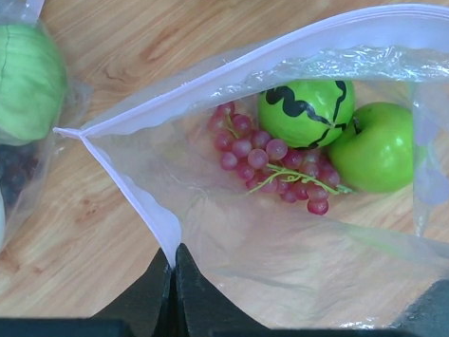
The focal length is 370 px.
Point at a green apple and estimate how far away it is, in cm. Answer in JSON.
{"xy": [371, 156], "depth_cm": 31.0}
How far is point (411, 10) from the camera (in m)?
0.11
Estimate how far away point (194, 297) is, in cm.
9.1
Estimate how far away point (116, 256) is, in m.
0.35
